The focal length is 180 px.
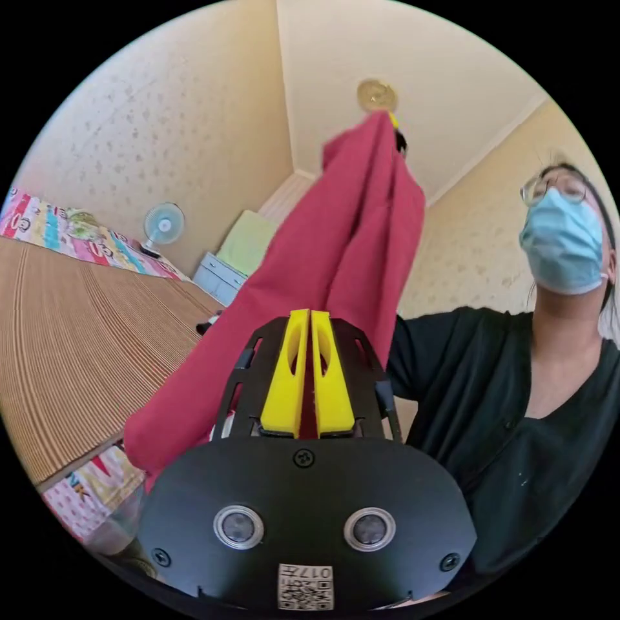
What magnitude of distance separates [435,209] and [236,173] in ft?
8.812

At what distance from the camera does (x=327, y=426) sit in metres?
0.060

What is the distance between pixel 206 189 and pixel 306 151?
1839mm

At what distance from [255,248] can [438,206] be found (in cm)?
267.5

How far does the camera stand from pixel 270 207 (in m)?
2.915

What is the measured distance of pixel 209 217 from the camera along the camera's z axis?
2.008 meters

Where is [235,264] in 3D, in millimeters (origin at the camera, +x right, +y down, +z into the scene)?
(-1149, -764, 2559)

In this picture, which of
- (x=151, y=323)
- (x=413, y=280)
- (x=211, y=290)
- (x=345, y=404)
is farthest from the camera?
(x=211, y=290)

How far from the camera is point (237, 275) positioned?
2.400 meters

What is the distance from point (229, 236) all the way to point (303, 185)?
1.673 metres

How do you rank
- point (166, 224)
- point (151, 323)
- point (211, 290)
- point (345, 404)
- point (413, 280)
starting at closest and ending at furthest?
point (345, 404)
point (151, 323)
point (166, 224)
point (413, 280)
point (211, 290)

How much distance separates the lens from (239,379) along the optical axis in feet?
0.249

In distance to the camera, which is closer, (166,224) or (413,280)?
(166,224)

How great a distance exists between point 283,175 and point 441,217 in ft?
8.850

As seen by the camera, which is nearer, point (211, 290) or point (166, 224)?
point (166, 224)

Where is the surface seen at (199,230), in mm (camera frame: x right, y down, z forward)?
(-1480, -1109, 1990)

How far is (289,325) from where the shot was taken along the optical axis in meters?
0.107

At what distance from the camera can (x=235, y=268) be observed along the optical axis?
2.549 meters

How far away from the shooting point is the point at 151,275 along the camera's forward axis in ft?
2.963

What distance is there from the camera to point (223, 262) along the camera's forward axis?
239.2 centimetres

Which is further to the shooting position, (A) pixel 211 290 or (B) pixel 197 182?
(A) pixel 211 290

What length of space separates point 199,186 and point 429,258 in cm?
261.5

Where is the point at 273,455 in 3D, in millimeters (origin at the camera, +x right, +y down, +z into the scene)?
(-12, 43, 46)
